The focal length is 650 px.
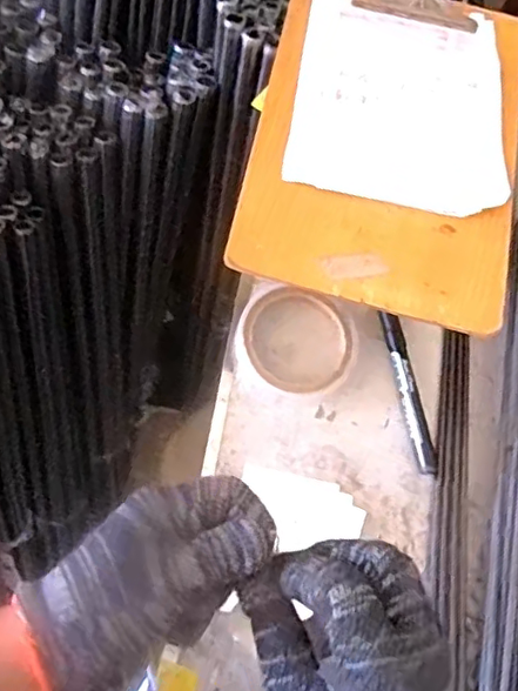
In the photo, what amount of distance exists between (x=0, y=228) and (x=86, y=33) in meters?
0.245

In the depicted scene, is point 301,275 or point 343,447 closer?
point 301,275

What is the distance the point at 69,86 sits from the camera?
67.6 centimetres

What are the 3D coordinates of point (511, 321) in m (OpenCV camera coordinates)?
(0.203, -0.020, 0.558)

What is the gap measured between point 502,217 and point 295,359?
0.608 feet

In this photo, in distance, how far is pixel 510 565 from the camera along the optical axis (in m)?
0.504

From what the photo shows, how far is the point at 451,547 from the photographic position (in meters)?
0.520

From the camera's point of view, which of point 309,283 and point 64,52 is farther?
point 64,52

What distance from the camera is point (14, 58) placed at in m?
0.664

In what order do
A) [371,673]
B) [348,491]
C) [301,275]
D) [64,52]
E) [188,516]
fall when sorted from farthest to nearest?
[64,52], [348,491], [301,275], [188,516], [371,673]

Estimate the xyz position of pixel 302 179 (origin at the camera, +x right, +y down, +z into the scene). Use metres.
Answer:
(0.030, -0.119, 0.469)

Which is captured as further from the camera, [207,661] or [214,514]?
[207,661]

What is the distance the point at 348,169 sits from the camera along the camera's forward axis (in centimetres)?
47.9

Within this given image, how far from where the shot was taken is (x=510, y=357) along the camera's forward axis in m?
0.550

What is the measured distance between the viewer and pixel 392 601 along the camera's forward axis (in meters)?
0.301

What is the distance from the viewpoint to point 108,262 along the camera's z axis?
2.555 feet

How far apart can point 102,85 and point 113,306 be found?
0.900 ft

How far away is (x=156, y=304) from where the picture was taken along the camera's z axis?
89.5 cm

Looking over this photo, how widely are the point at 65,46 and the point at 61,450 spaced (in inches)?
20.00

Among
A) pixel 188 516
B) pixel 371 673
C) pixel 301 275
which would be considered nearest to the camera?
pixel 371 673

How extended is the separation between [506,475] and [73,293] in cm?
50.0

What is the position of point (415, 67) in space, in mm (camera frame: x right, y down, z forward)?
(119, -214, 513)

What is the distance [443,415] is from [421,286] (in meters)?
0.141
